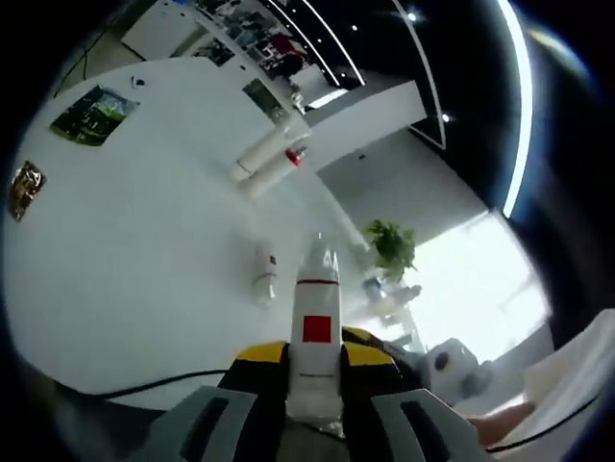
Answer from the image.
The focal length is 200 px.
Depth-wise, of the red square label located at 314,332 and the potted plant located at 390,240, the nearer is the red square label.
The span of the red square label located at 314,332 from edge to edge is 1.5 cm.
